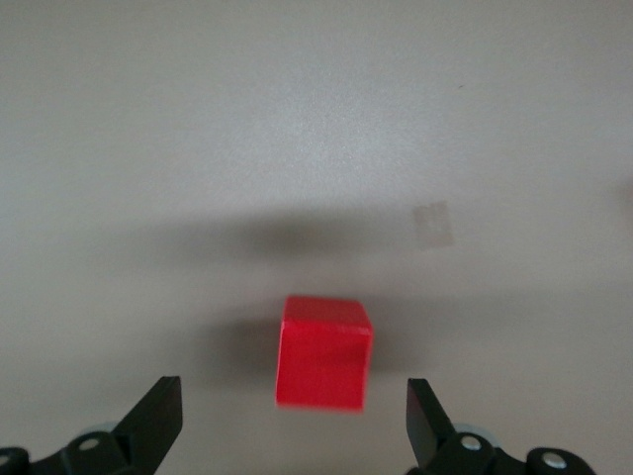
Looking down the gripper's axis, how far ahead of the tips is the red block?
[A] 64 mm
[B] 14 mm
[C] 23 mm
[D] 38 mm
[D]
What is the lateral distance, with direction, from the gripper tips to the red block in millimetres?
Right: 14 mm.
If the end effector should aim straight at the small pale scrap, what in-plane move is needed?
[A] left: 83 mm / down: 69 mm
[B] right: 83 mm / up: 69 mm
[C] right: 83 mm / down: 69 mm
[D] left: 83 mm / up: 69 mm
[B]
How far back from the lens is the small pale scrap?
[A] 250 mm
[B] 977 mm
[C] 495 mm
[A]
